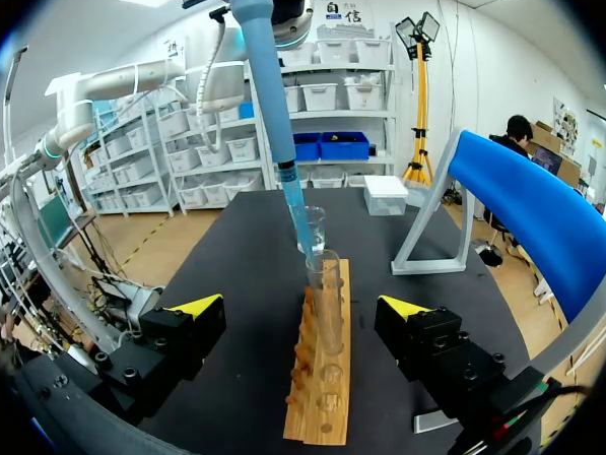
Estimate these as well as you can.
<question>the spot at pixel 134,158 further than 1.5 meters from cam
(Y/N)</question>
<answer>Y</answer>
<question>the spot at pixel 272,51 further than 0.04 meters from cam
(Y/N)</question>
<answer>Y</answer>
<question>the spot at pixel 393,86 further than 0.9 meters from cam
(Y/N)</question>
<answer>Y</answer>
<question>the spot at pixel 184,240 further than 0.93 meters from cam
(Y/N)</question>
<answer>Y</answer>
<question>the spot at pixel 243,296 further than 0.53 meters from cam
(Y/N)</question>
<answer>N</answer>
